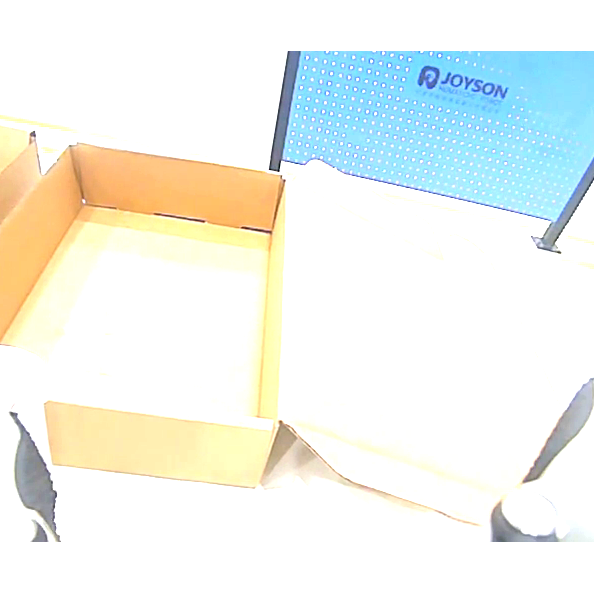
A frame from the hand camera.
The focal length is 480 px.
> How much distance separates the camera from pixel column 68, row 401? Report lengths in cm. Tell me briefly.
24.9 centimeters or so.
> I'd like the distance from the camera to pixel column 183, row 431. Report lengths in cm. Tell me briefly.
About 26.0 centimeters.
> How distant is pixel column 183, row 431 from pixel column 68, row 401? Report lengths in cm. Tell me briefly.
roughly 6.5 centimeters
